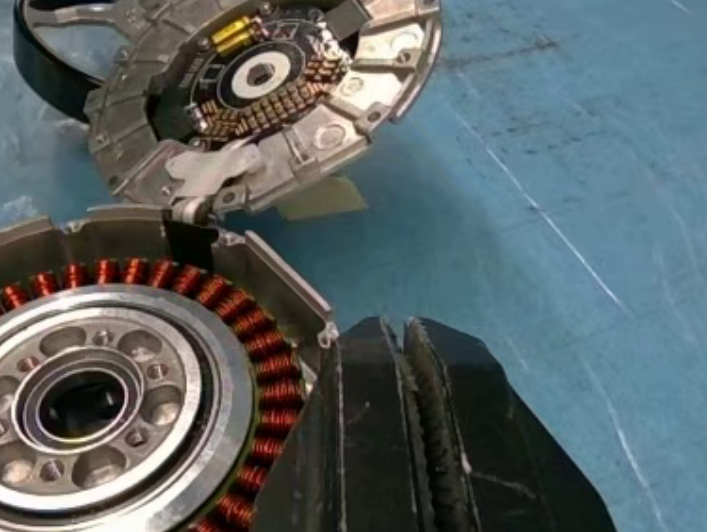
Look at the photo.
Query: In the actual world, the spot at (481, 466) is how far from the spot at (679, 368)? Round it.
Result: About 12 cm apart.
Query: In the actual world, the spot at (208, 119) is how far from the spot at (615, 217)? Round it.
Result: About 12 cm apart.
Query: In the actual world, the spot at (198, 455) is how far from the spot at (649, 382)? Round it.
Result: About 11 cm apart.
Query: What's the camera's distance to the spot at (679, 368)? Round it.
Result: Approximately 18 cm.
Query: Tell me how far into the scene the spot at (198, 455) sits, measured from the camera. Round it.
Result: Somewhere near 12 cm.
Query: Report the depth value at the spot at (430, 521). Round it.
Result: I'd say 6 cm.
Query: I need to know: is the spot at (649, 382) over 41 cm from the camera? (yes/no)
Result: no
